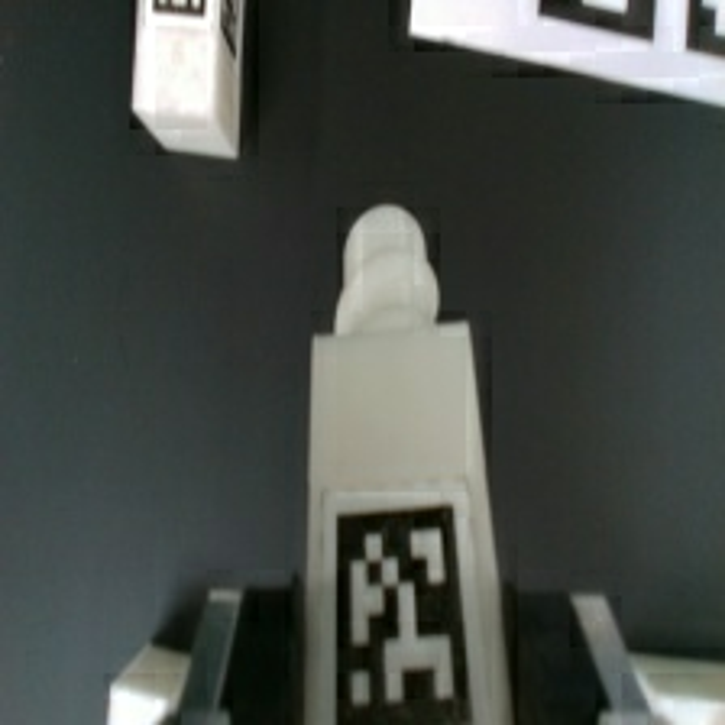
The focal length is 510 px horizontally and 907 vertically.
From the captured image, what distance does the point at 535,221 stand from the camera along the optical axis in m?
0.21

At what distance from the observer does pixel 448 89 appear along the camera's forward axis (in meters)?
0.21

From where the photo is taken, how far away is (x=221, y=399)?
0.692 ft

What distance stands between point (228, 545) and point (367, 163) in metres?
0.10

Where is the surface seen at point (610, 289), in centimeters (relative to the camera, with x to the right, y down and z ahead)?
(9.9, -1.5, 20.9)

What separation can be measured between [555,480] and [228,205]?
0.15m

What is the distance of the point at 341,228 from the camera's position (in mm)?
212

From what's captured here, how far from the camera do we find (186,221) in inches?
8.39

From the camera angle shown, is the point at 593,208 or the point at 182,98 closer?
the point at 182,98

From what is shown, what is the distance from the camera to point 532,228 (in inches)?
8.30

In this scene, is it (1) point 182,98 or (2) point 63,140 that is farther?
(2) point 63,140

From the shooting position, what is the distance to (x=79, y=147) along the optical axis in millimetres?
215

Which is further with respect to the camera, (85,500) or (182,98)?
(85,500)

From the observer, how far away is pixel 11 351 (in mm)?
213

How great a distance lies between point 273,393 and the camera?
0.691ft

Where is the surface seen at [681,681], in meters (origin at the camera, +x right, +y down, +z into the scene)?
(0.119, 0.069, 0.193)

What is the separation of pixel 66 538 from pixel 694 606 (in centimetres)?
25.5

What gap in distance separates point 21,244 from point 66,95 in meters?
0.04

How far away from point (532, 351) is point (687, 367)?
62mm

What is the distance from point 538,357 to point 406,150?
73mm

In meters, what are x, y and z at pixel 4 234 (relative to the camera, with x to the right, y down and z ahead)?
(-0.152, -0.029, 0.215)
